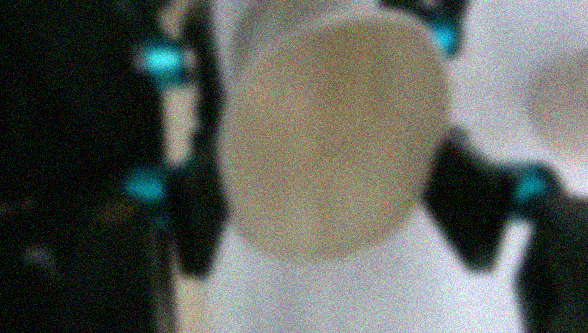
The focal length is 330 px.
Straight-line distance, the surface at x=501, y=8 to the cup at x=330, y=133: 19 cm.
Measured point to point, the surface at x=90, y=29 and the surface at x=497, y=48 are 34 cm apart.
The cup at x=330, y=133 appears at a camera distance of 14 cm.
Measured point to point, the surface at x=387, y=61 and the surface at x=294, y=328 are 15 cm apart.
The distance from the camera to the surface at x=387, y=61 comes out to 10 cm.
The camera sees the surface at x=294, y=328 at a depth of 18 cm.
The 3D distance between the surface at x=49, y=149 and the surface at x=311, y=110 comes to 26 cm.
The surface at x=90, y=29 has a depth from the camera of 30 cm.
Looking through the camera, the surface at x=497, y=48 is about 22 cm away.
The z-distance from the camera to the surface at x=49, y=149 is 29 cm.
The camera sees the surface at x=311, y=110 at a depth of 15 cm.
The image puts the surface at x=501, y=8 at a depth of 23 cm.
